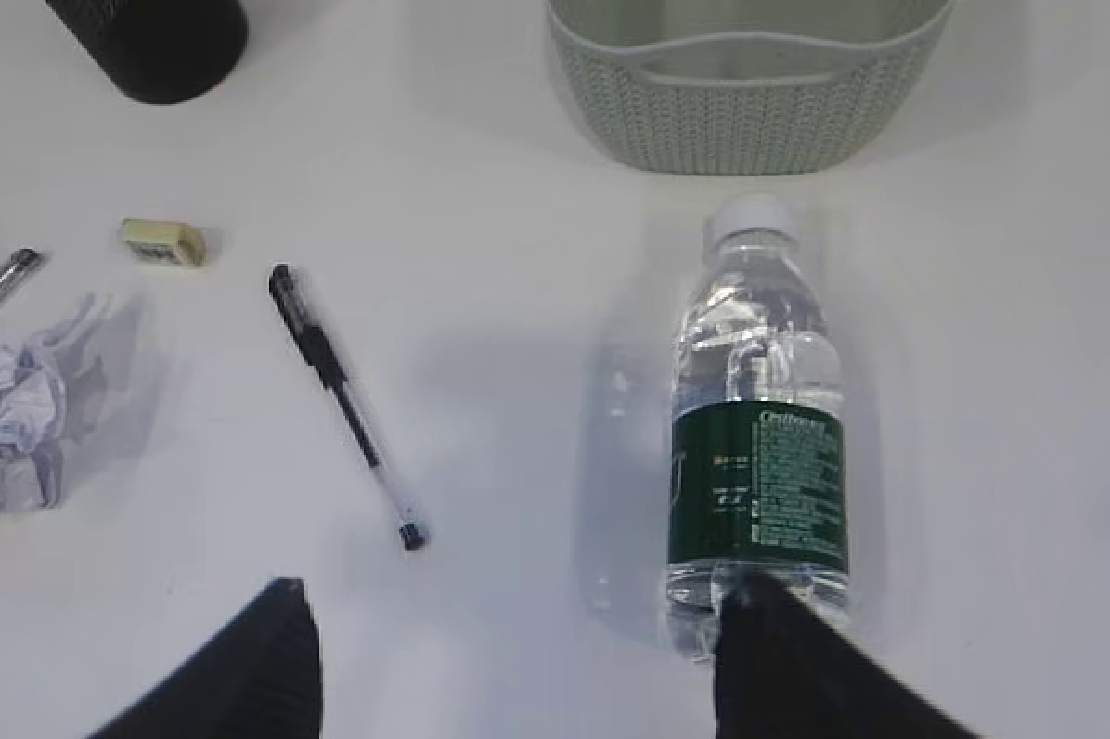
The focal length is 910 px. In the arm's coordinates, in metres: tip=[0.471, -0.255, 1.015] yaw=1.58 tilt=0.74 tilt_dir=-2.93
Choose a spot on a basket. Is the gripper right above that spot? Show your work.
Basket: at (724, 88)
Where the gripper would land: (615, 654)
Error right in the image ≈ 0.053 m
Error up in the image ≈ 0.198 m
Image right, in the arm's axes = (cos(yaw), sin(yaw)) = (cos(1.58), sin(1.58)) = (-0.009, 1.000)
Image up, in the arm's axes = (-sin(yaw), cos(yaw)) = (-1.000, -0.009)
Move = error right × image right + error up × image up = 0.053 × (-0.009, 1.000) + 0.198 × (-1.000, -0.009) = (-0.198, 0.051) m
Goal = tip + move = (0.471, -0.255) + (-0.198, 0.051) = (0.273, -0.204) m
Length of the move = √((-0.198)² + 0.051²) = 0.204 m
Lined up (within 0.02 m)? 0.204 ≥ 0.02, so no
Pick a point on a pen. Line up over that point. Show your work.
Pen: at (316, 348)
Where the gripper would land: (615, 654)
Error right in the image ≈ -0.127 m
Error up in the image ≈ 0.134 m
Image right, in the arm's axes = (cos(yaw), sin(yaw)) = (cos(1.58), sin(1.58)) = (-0.009, 1.000)
Image up, in the arm's axes = (-sin(yaw), cos(yaw)) = (-1.000, -0.009)
Move = error right × image right + error up × image up = -0.127 × (-0.009, 1.000) + 0.134 × (-1.000, -0.009) = (-0.133, -0.128) m
Goal = tip + move = (0.471, -0.255) + (-0.133, -0.128) = (0.338, -0.383) m
Length of the move = √((-0.133)² + (-0.128)²) = 0.185 m
Lined up before the move (within 0.02 m)? 0.185 ≥ 0.02, so no
